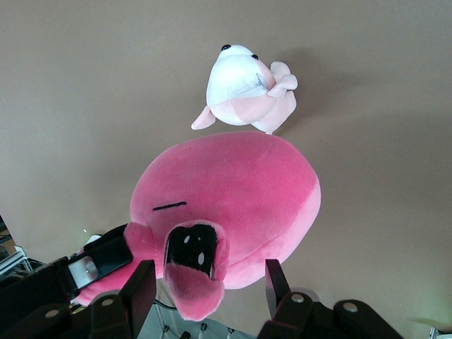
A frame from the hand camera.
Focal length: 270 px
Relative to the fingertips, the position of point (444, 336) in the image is lower.
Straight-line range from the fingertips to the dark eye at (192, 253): 1.5 cm.
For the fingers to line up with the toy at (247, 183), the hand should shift 2.5 cm to the right.
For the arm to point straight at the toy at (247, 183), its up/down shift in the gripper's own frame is 4.7 cm up.
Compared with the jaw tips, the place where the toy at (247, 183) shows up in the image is higher.
